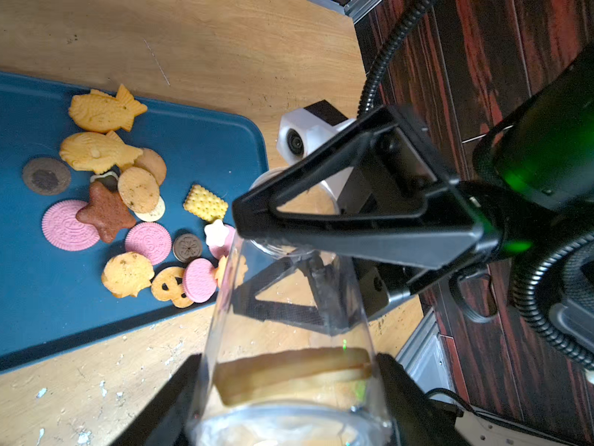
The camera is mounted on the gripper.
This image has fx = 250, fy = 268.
**Does the surface at 439,348 appear closer to the camera than the surface at 294,27 in this picture? Return a boolean.**
False

**How far into the scene is the surface at 493,94, counting from the camera? In cm, please.**
49.9 centimeters.

**Looking at this photo, is the surface at 95,68 or the surface at 509,37 farther from where the picture was taken?**
The surface at 509,37.

